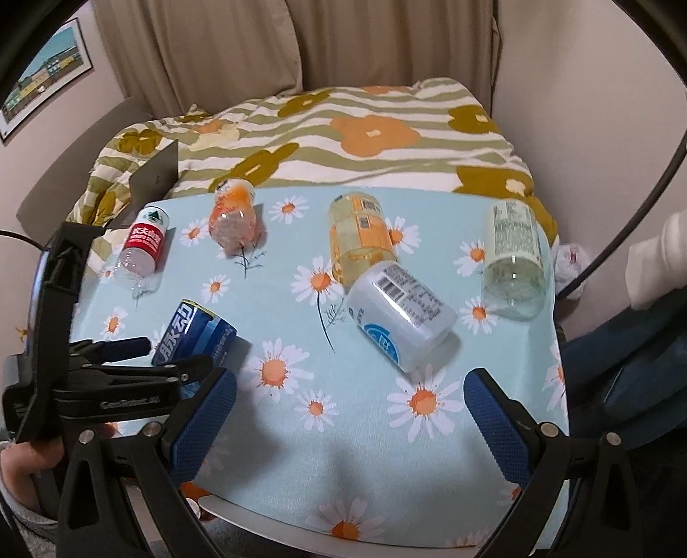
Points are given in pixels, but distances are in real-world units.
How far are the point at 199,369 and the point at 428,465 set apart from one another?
0.19 metres

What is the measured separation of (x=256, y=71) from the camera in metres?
1.08

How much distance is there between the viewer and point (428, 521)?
0.463 ft

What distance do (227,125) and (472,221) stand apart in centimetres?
117.9

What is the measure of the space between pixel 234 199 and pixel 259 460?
0.28m

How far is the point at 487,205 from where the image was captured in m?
0.32

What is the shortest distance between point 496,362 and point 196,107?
2.00 m

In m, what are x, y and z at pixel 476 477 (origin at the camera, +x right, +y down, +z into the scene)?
(0.108, 0.159, 0.156)

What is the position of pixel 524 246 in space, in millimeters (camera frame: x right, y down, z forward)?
(160, -31, 202)

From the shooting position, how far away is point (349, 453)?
0.19m

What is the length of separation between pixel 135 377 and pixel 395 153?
0.78 meters

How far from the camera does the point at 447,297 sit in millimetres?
253

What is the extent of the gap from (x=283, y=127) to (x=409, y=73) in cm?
80.3

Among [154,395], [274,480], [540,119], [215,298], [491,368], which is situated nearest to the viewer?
[154,395]

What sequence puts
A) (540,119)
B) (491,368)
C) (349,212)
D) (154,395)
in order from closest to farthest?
(154,395)
(491,368)
(349,212)
(540,119)

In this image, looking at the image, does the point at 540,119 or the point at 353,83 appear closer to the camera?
the point at 540,119

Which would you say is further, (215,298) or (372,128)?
(372,128)

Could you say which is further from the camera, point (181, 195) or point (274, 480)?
point (181, 195)

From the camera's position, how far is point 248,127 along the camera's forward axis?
98.7 cm

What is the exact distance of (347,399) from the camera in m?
0.21

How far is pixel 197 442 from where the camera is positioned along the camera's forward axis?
0.230 ft

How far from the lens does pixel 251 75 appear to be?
3.625ft

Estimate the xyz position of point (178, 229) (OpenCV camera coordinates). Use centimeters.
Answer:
(-26.7, -8.4, 37.8)
